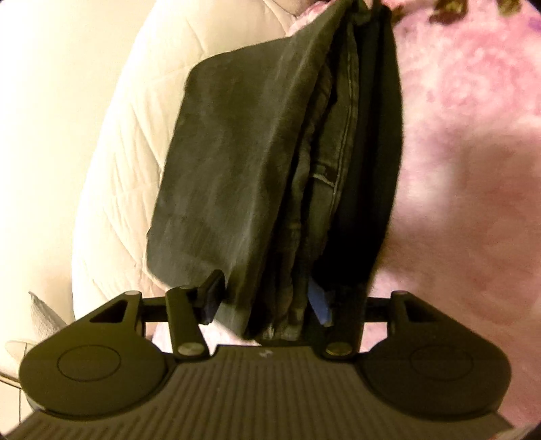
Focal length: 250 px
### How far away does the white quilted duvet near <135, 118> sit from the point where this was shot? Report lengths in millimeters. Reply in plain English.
Estimated at 397 millimetres.

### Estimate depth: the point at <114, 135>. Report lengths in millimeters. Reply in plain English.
I'd say 407 millimetres.

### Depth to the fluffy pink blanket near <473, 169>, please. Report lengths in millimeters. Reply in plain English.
104 millimetres or so.

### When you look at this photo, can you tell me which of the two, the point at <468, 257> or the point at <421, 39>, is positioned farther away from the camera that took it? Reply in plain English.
The point at <421, 39> is deeper.

